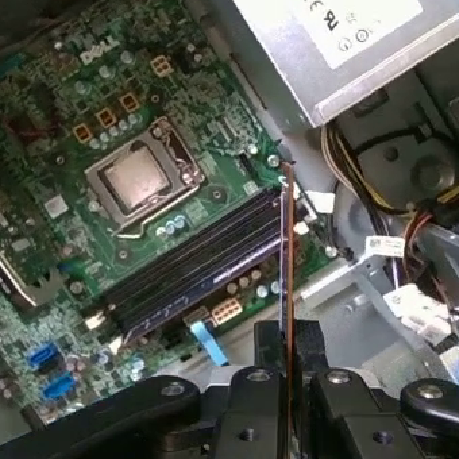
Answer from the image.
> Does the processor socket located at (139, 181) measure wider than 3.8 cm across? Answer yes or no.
Yes
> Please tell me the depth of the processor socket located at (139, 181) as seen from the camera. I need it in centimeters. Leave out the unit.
35.0
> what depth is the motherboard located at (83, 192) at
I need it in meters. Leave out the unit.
0.354
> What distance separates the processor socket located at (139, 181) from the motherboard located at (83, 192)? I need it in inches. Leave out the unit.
1.6
